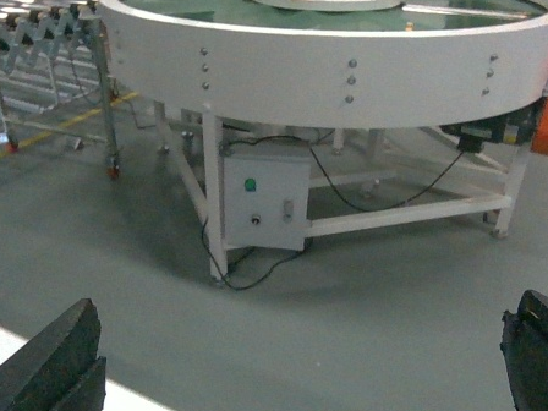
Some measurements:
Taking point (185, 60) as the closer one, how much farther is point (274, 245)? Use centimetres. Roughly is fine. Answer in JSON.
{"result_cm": 26}
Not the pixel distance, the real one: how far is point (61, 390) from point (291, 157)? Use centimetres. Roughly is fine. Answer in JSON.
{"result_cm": 137}
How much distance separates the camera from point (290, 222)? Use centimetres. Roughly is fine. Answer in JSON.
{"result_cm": 154}
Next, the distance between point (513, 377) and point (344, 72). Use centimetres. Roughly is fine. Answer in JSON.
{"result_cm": 119}
